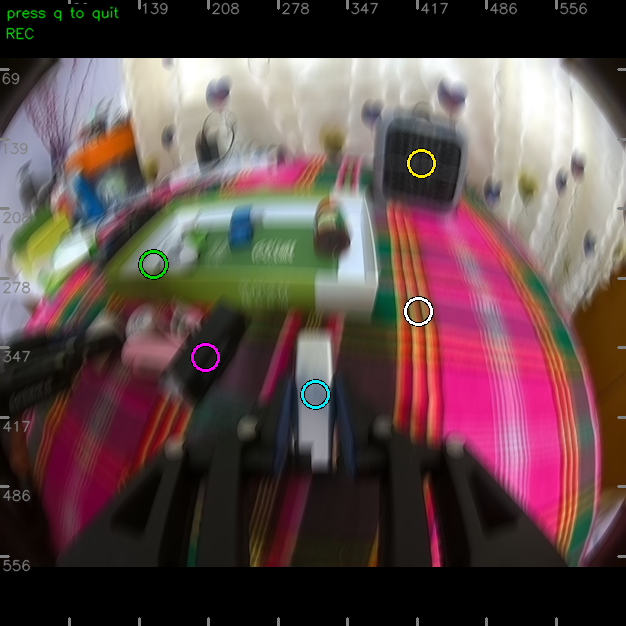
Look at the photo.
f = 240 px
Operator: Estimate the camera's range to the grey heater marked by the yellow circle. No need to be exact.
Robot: about 22 cm
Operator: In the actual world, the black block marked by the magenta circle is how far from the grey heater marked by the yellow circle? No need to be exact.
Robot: about 29 cm
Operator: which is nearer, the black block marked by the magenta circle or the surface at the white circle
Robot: the black block marked by the magenta circle
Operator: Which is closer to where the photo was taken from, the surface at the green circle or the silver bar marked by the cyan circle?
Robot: the silver bar marked by the cyan circle
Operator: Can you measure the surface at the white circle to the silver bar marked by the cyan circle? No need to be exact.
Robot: about 10 cm
